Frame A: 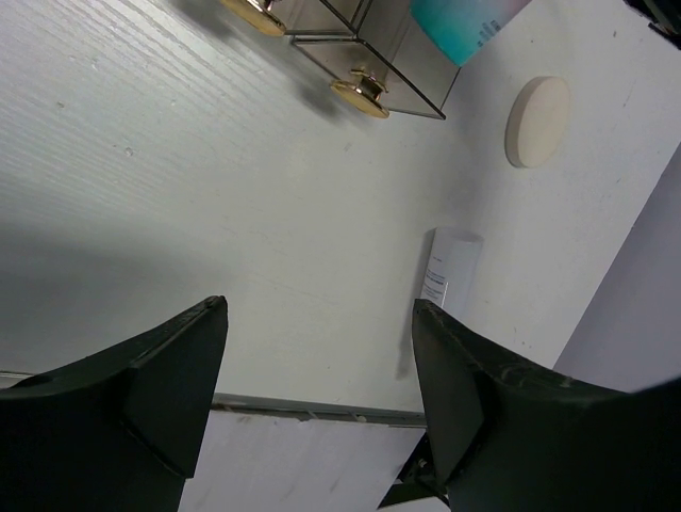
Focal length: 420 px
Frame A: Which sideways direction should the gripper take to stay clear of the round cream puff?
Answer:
left
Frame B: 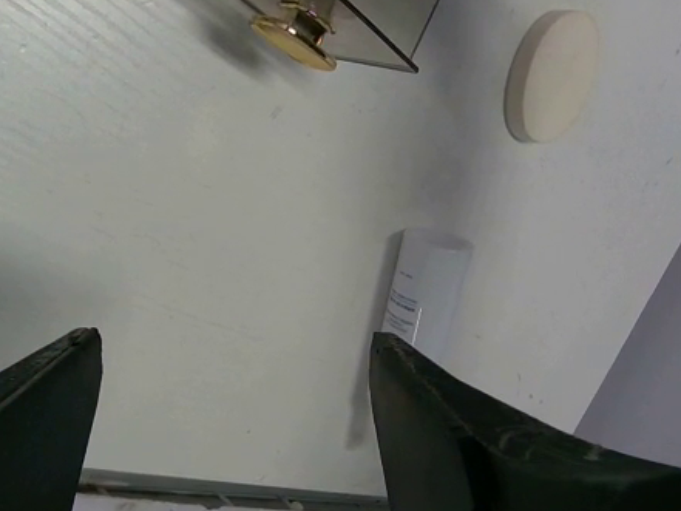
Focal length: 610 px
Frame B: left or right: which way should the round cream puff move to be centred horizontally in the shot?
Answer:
left
